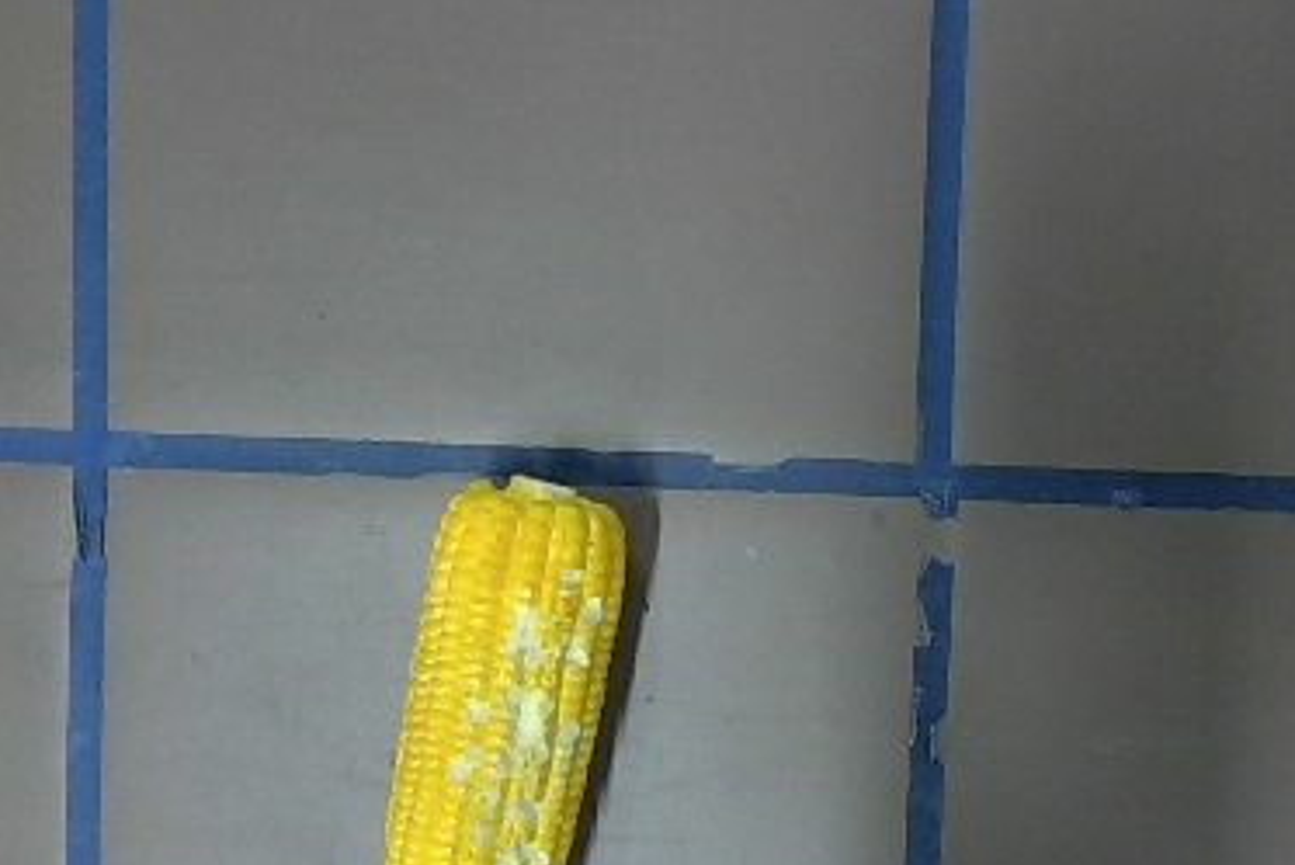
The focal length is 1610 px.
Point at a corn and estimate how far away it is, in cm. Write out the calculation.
Position in the image: (532, 561)
Opposite edges: (394, 794), (575, 827)
Size in pixels = √((575 − 394)² + (827 − 794)²) = 184 px
True size ≈ 4.8 cm
Distance = focal length × true size / size in pixels = 1610 × 4.8 / 184 = 42.0 cm
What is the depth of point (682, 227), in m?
0.445
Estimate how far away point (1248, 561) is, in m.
0.444
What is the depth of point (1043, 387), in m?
0.443
